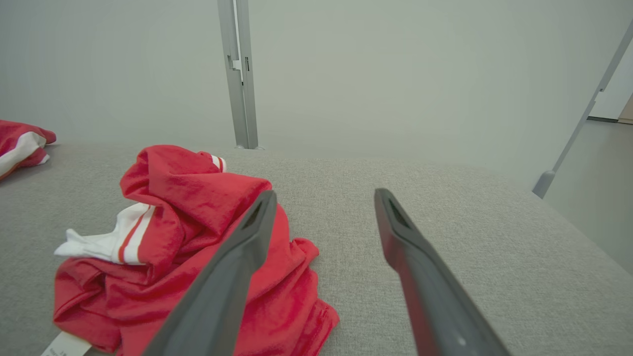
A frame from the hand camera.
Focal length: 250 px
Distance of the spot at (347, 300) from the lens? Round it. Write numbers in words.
twenty-one centimetres
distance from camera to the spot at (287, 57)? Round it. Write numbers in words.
sixty-five centimetres
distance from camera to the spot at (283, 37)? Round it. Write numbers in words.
sixty-three centimetres
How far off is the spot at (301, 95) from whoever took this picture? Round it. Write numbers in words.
seventy centimetres
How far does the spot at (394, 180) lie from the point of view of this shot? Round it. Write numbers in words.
thirty-nine centimetres
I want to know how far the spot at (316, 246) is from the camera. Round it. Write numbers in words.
twenty-six centimetres
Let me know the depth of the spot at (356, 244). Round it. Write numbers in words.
twenty-seven centimetres
